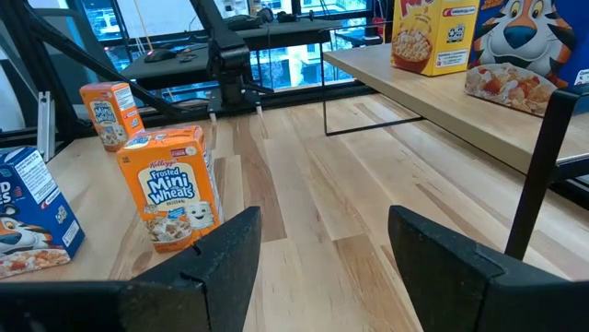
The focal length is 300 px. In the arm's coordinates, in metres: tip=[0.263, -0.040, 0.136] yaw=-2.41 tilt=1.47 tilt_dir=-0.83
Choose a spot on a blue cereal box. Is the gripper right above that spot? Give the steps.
Blue cereal box: pixel (41, 234)
Going straight down, the gripper lands: below the picture
Gap right in the picture ≈ -0.280 m
Gap up in the picture ≈ 0.141 m
Picture right, in the arm's axes = (cos(yaw), sin(yaw)) = (cos(-2.41), sin(-2.41)) = (-0.744, -0.668)
Picture up, in the arm's axes = (-sin(yaw), cos(yaw)) = (0.668, -0.744)
Move = gap right × picture right + gap up × picture up = -0.280 × (-0.744, -0.668) + 0.141 × (0.668, -0.744) = (0.303, 0.082) m
Target = tip + move = (0.263, -0.040) + (0.303, 0.082) = (0.566, 0.042) m
Length of the move = √(0.303² + 0.082²) = 0.314 m
Lined up (within 0.02 m)? 0.314 ≥ 0.02, so no
